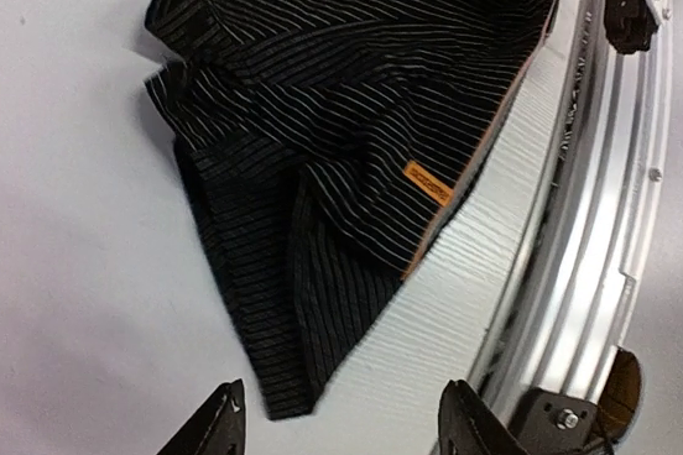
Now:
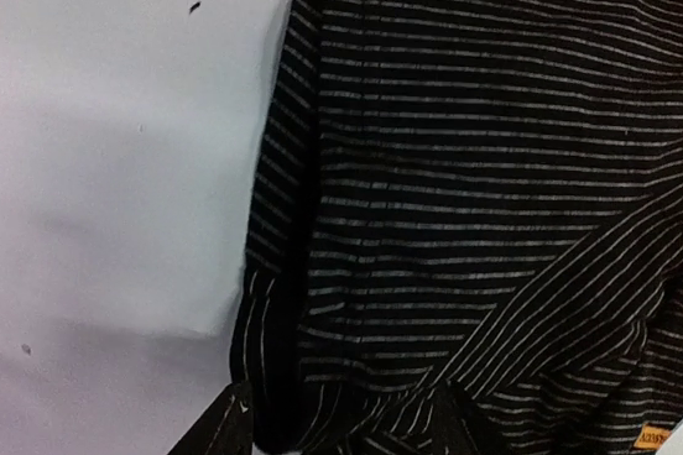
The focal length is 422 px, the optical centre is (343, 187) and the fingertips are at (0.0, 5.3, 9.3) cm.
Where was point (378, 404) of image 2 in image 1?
[216, 29]
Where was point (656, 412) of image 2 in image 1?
[423, 155]
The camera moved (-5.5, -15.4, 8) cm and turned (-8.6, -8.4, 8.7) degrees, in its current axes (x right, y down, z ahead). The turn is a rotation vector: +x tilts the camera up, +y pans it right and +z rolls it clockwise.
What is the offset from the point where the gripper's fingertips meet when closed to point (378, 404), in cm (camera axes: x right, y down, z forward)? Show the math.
Same point in image 1: (216, 29)
Lens distortion: too large to triangulate
Depth by eye: about 11.1 cm
Right of the camera: about 1.0 cm
Down from the camera: about 6.3 cm
From the fingertips = (right, down, depth) - fingertips = (1.0, 6.3, 11.1) - (0.0, 5.3, 9.3) = (1.0, 1.0, 1.8) cm
Between the fingers? maybe
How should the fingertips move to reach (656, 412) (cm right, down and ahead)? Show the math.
Same point in image 1: (423, 155)
Lens distortion: too large to triangulate
Depth by eye: about 12.1 cm
Right of the camera: about 12.7 cm
Down from the camera: about 9.1 cm
From the fingertips = (right, down, depth) - fingertips = (12.7, 9.1, 12.1) - (0.0, 5.3, 9.3) = (12.7, 3.8, 2.8) cm
Between the fingers? no
